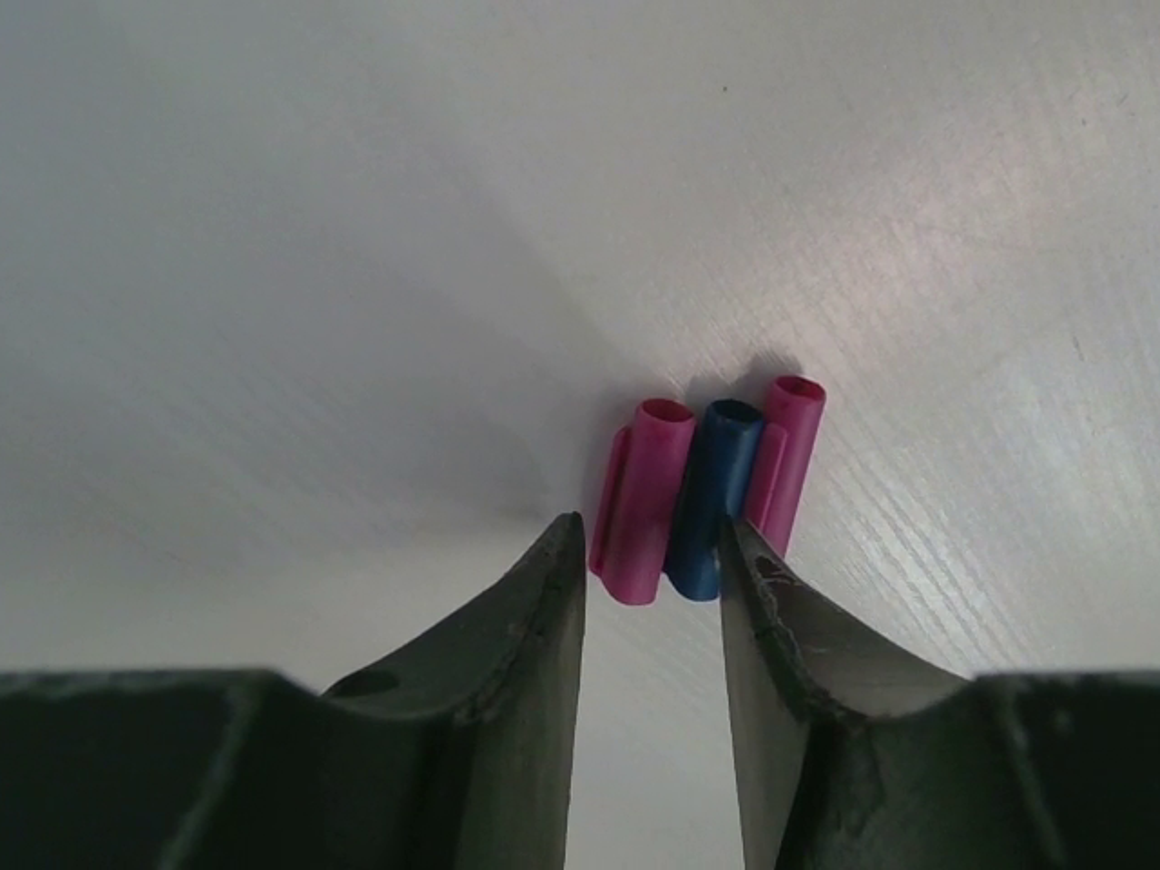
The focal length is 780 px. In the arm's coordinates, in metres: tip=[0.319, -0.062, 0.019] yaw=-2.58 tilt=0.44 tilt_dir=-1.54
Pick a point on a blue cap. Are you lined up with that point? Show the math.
Blue cap: pixel (724, 444)
Going straight down, the gripper lands at: (653, 528)
Offset right in the image: about 0.014 m
Offset up in the image: about 0.016 m
Image right, in the arm's axes = (cos(yaw), sin(yaw)) = (cos(-2.58), sin(-2.58)) = (-0.846, -0.533)
Image up, in the arm's axes = (-sin(yaw), cos(yaw)) = (0.533, -0.846)
Move = offset right * image right + offset up * image up = 0.014 * (-0.846, -0.533) + 0.016 * (0.533, -0.846) = (-0.003, -0.021) m
Goal = tip + move = (0.319, -0.062) + (-0.003, -0.021) = (0.316, -0.083) m
Length of the move = sqrt((-0.003)^2 + (-0.021)^2) = 0.021 m
Lined up (within 0.02 m)? 0.021 >= 0.02, so no
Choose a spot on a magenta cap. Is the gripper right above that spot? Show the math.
Magenta cap: pixel (649, 448)
Going straight down, the gripper lands at: (653, 528)
Offset right in the image: about 0.000 m
Offset up in the image: about 0.017 m
Image right, in the arm's axes = (cos(yaw), sin(yaw)) = (cos(-2.58), sin(-2.58)) = (-0.846, -0.533)
Image up, in the arm's axes = (-sin(yaw), cos(yaw)) = (0.533, -0.846)
Move = offset right * image right + offset up * image up = 0.000 * (-0.846, -0.533) + 0.017 * (0.533, -0.846) = (0.009, -0.014) m
Goal = tip + move = (0.319, -0.062) + (0.009, -0.014) = (0.328, -0.076) m
Length of the move = sqrt(0.009^2 + (-0.014)^2) = 0.017 m
Lined up (within 0.02 m)? 0.017 < 0.02, so yes
